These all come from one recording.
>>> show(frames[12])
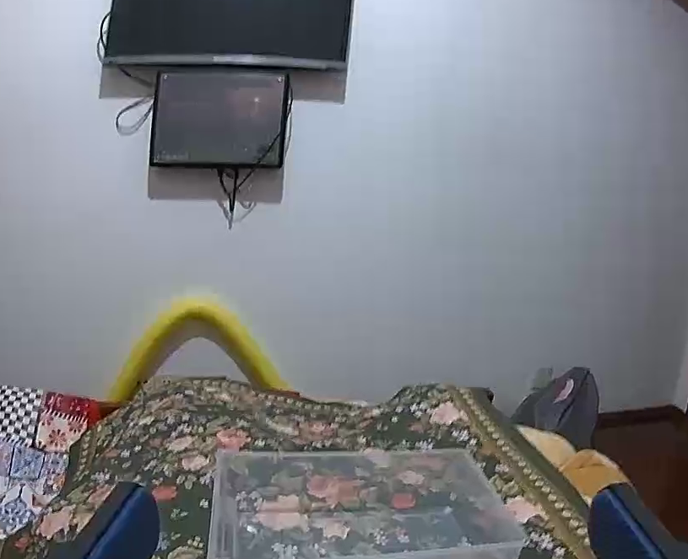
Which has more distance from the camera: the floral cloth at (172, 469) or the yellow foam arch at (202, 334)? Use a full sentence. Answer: Of the two, the yellow foam arch at (202, 334) and the floral cloth at (172, 469), the farther is the yellow foam arch.
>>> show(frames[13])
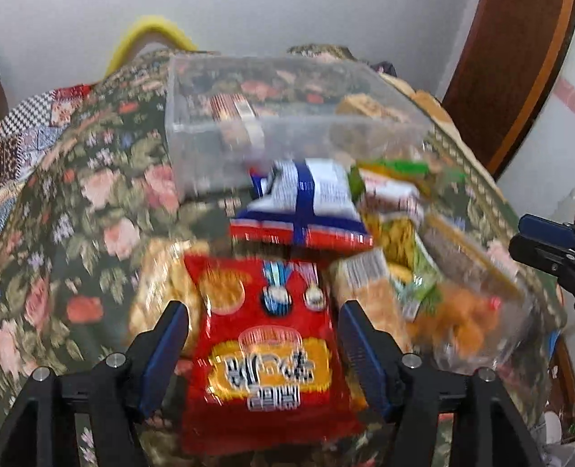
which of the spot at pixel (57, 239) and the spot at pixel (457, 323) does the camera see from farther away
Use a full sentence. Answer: Between the spot at pixel (57, 239) and the spot at pixel (457, 323), the object deeper in the scene is the spot at pixel (57, 239).
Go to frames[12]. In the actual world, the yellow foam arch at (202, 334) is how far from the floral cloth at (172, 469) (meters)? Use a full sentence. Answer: The 3D distance between the yellow foam arch at (202, 334) and the floral cloth at (172, 469) comes to 1.07 m.
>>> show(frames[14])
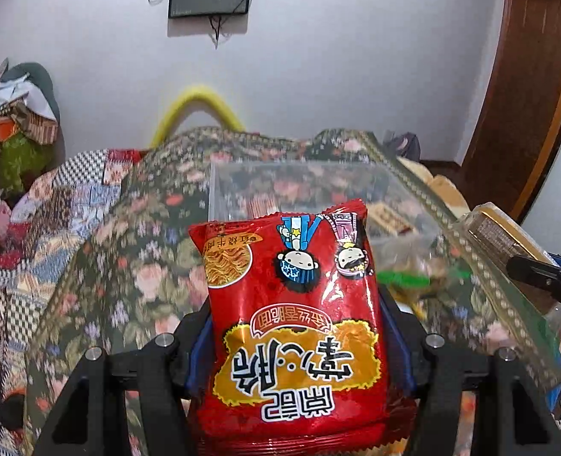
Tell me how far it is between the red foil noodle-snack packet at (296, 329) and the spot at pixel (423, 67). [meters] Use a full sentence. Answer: Measured point to point, the red foil noodle-snack packet at (296, 329) and the spot at pixel (423, 67) are 1.91 m apart.
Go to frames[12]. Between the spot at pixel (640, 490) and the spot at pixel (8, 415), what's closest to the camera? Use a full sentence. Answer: Of the spot at pixel (8, 415) and the spot at pixel (640, 490), the one nearer the lens is the spot at pixel (8, 415).
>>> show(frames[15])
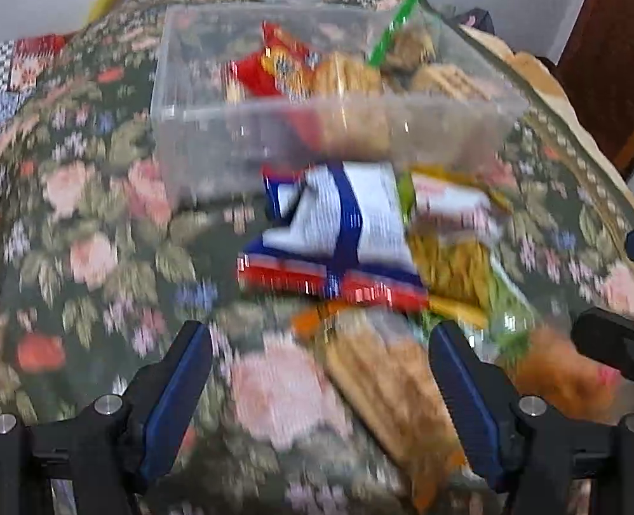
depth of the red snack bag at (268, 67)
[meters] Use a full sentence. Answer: In camera coordinates, the red snack bag at (268, 67) has a depth of 0.24 m.
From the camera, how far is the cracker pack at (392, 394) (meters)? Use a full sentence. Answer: The distance between the camera and the cracker pack at (392, 394) comes out to 0.15 m.
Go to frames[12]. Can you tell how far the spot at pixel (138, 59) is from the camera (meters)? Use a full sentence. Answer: The depth at the spot at pixel (138, 59) is 1.33 m.
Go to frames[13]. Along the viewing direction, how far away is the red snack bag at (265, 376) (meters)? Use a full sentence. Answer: Measured from the camera, the red snack bag at (265, 376) is 0.12 m away.
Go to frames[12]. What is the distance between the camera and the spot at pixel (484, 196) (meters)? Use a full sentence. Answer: From the lens, the spot at pixel (484, 196) is about 1.69 m away.
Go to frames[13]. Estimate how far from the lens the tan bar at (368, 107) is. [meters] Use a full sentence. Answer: The depth at the tan bar at (368, 107) is 0.27 m.
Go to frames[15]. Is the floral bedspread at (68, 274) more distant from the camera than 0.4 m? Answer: No
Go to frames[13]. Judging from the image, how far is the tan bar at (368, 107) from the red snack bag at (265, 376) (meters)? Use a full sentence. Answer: distance from the tan bar at (368, 107) to the red snack bag at (265, 376) is roughly 0.27 m
